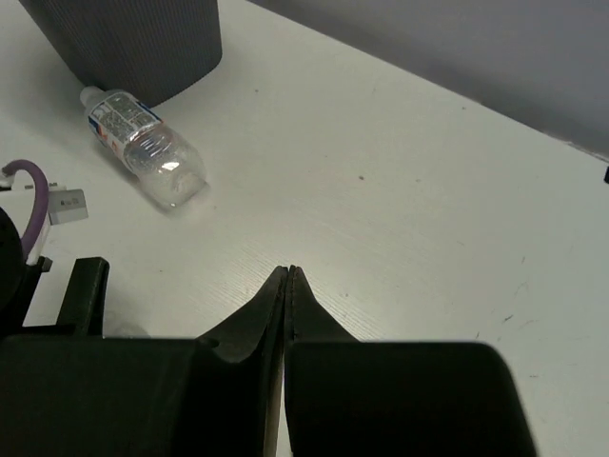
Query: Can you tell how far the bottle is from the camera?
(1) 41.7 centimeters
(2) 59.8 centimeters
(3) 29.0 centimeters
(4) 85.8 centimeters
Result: 1
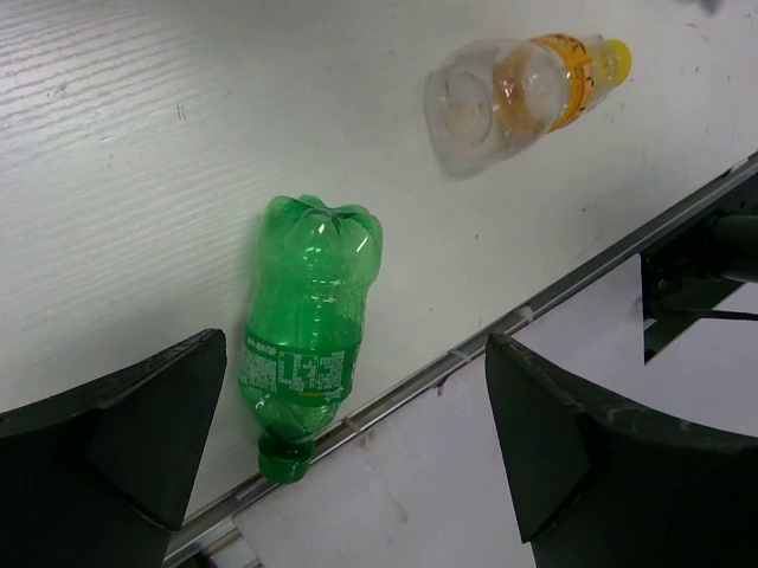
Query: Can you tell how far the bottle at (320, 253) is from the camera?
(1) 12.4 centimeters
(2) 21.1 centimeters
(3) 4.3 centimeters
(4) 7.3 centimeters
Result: 2
